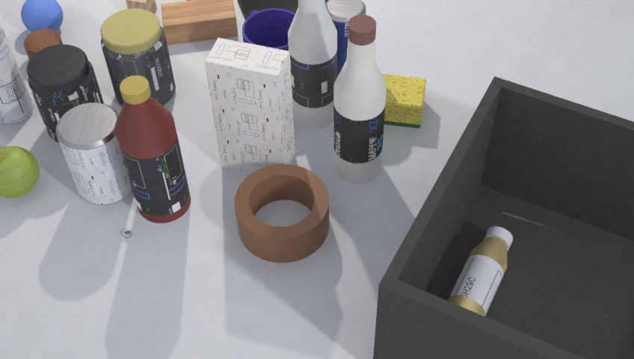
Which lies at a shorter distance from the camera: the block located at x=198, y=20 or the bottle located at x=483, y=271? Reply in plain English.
Comparing the block located at x=198, y=20 with the bottle located at x=483, y=271, the nearer to the camera is the bottle.
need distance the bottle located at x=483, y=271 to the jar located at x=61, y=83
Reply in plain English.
Measured point to point, the bottle located at x=483, y=271 and the jar located at x=61, y=83 are 542 mm apart.
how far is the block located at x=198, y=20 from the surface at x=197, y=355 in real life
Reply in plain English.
The vector from the surface at x=197, y=355 to the block located at x=198, y=20 has a length of 511 mm.
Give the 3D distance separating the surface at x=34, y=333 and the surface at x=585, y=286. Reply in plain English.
Going straight from the surface at x=34, y=333 to the surface at x=585, y=286 covers 612 mm.
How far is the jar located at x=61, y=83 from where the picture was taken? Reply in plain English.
The camera depth at the jar located at x=61, y=83 is 993 mm.
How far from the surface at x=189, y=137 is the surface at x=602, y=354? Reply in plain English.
The Euclidean distance from the surface at x=602, y=354 to the surface at x=189, y=137 measures 566 mm.
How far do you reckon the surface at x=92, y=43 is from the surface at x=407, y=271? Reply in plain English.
The distance from the surface at x=92, y=43 to the surface at x=407, y=271 is 662 mm.
